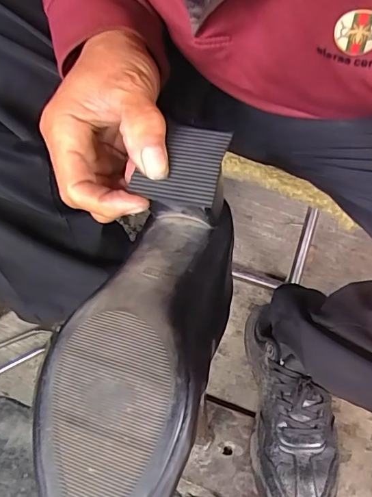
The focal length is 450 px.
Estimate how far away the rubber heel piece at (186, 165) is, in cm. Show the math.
Opposite edges: (132, 174), (216, 196)
Actual size ≈ 5.2 cm
Size in the image = √((216 - 132)² + (196 - 174)²) = 87 px
Depth = focal length · actual size / size in the image = 450 · 5.2 / 87 = 26.9 cm
